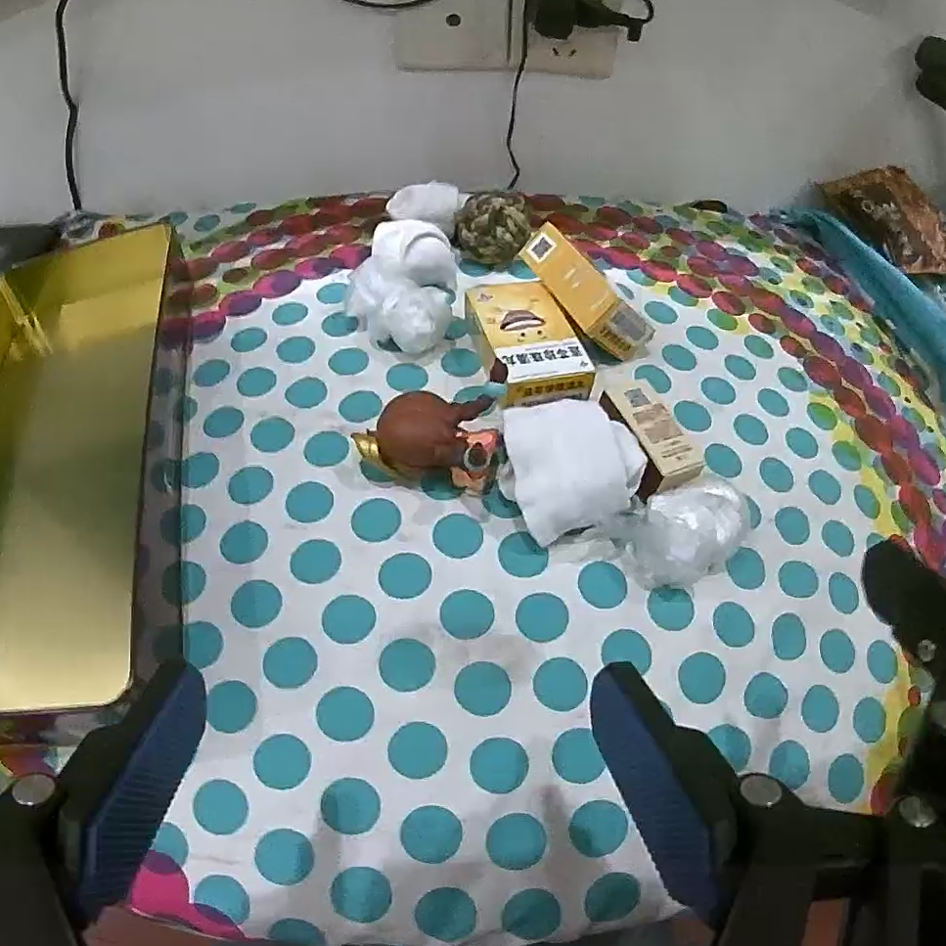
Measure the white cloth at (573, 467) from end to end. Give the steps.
Physical span ≈ 6.1 cm
Opposite edges: (545, 403), (598, 522)
Apparent span = √((598 - 545)² + (522 - 403)²) = 130 px
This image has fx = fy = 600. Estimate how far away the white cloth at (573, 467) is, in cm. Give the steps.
Depth = focal length · physical span / apparent span = 600 · 6.1 / 130 = 28.2 cm
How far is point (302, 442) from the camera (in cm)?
32.6
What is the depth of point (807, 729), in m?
0.221
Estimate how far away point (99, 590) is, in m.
0.275
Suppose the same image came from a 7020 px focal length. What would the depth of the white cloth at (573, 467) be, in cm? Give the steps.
Depth = focal length · physical span / apparent span = 7020 · 6.1 / 130 = 329.4 cm
